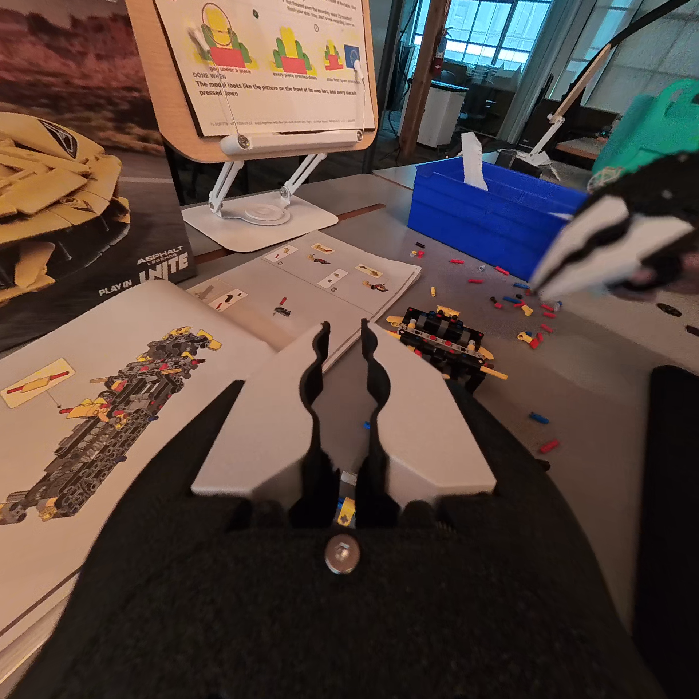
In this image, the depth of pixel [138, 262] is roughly 29.5 centimeters.
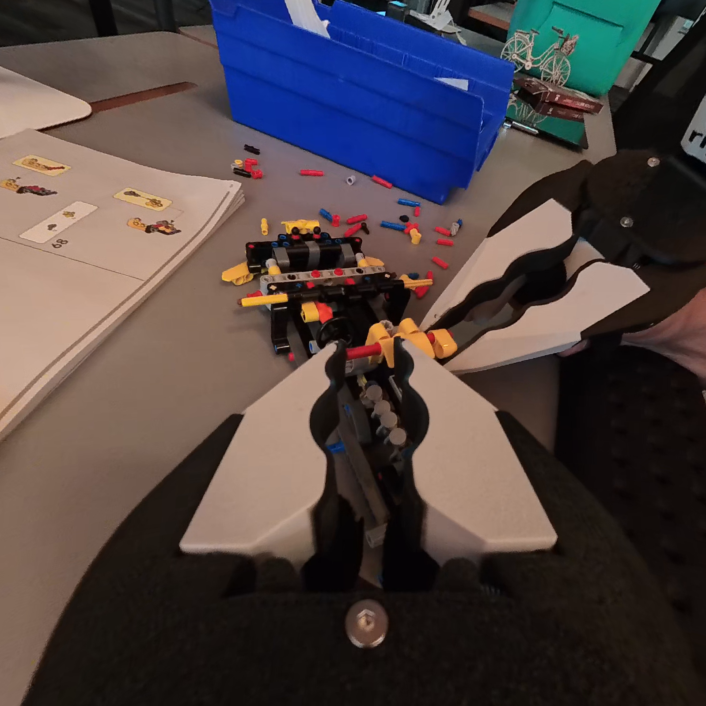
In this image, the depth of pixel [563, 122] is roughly 71.7 centimeters.
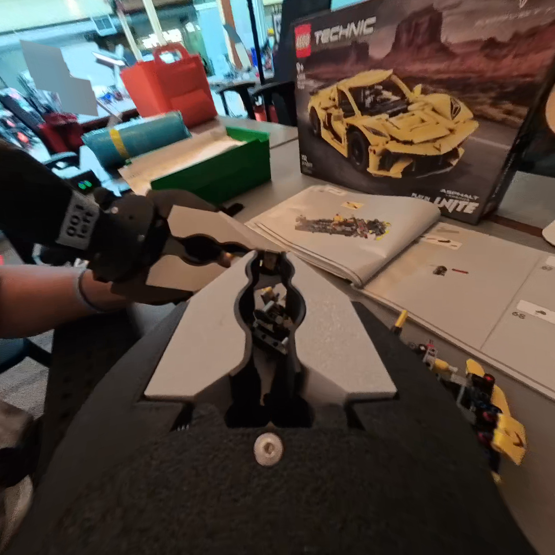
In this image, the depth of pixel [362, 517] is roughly 4.1 centimeters.
